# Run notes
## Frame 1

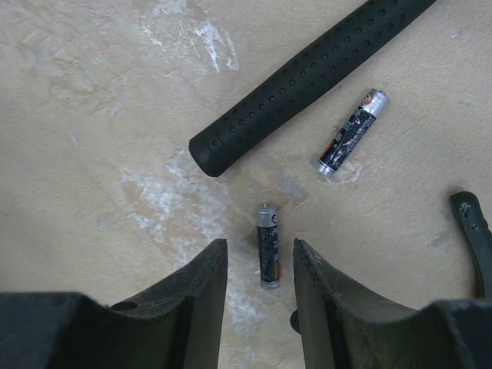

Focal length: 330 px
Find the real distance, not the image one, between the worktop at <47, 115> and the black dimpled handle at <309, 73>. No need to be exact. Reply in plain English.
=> Straight-line distance, the worktop at <47, 115> to the black dimpled handle at <309, 73>: 13 cm.
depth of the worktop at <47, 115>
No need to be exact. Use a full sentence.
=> The depth of the worktop at <47, 115> is 17 cm.
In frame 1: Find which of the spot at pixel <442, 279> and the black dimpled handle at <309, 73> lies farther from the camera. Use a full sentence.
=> Of the spot at pixel <442, 279> and the black dimpled handle at <309, 73>, the camera is farther from the spot at pixel <442, 279>.
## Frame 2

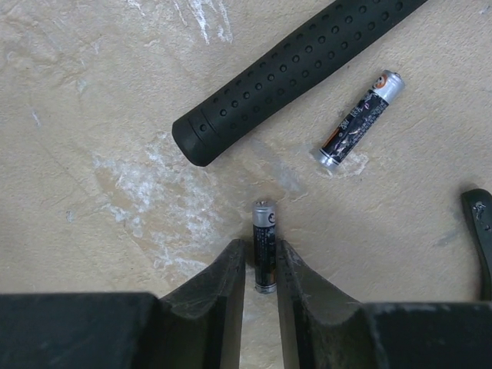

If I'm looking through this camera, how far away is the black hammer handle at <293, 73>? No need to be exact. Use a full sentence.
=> The distance from the camera to the black hammer handle at <293, 73> is 12 cm.
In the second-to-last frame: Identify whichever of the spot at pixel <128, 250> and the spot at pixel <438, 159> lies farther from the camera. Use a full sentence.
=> Of the spot at pixel <128, 250> and the spot at pixel <438, 159>, the one sitting further away is the spot at pixel <128, 250>.
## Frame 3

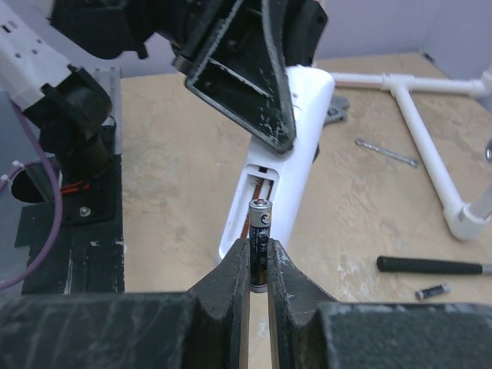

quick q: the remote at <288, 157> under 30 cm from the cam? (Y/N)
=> Y
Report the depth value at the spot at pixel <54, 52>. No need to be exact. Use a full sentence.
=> The distance from the camera to the spot at pixel <54, 52> is 39 cm.
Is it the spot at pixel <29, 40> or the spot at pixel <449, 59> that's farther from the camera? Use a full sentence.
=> Given the spot at pixel <29, 40> and the spot at pixel <449, 59>, the farther one from the lens is the spot at pixel <449, 59>.
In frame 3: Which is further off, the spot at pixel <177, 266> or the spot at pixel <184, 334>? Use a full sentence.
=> Checking the spot at pixel <177, 266> against the spot at pixel <184, 334>, the farther from the camera turns out to be the spot at pixel <177, 266>.
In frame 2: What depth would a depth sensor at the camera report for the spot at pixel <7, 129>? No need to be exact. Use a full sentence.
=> The image puts the spot at pixel <7, 129> at a depth of 15 cm.
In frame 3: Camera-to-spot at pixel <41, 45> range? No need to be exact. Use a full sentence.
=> The camera's distance to the spot at pixel <41, 45> comes out to 38 cm.
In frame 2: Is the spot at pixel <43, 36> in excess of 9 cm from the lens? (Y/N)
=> Y
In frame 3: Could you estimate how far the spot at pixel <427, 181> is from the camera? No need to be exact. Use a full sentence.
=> Measured from the camera, the spot at pixel <427, 181> is 51 cm away.
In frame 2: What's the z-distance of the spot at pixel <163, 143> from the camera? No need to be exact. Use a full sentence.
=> In camera coordinates, the spot at pixel <163, 143> has a depth of 14 cm.
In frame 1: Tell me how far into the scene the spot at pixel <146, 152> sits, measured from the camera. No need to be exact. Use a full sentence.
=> The image puts the spot at pixel <146, 152> at a depth of 16 cm.
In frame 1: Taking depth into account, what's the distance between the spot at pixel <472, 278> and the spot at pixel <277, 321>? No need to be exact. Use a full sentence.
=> The spot at pixel <277, 321> lies at a distance from the spot at pixel <472, 278> of about 10 cm.
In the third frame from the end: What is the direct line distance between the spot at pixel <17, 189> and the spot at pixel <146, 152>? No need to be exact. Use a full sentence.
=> From the spot at pixel <17, 189> to the spot at pixel <146, 152> it is 7 cm.
